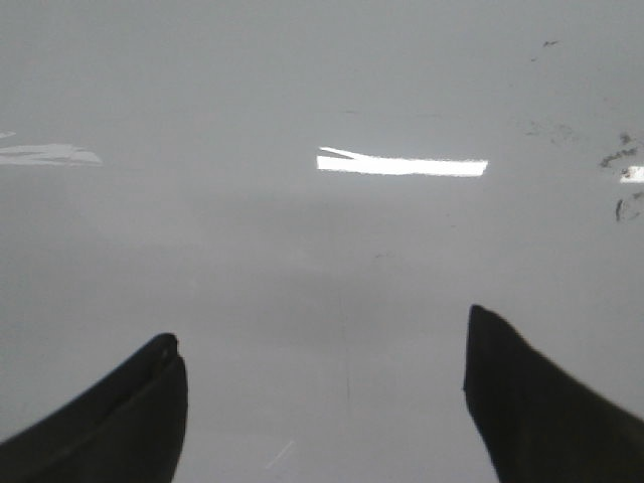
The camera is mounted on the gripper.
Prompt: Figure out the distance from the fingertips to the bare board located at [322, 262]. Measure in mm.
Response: 231

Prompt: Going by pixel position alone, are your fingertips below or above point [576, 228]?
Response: below

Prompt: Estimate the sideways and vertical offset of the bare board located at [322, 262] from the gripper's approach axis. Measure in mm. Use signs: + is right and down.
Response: (-2, 72)

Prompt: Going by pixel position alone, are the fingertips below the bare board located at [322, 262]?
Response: yes

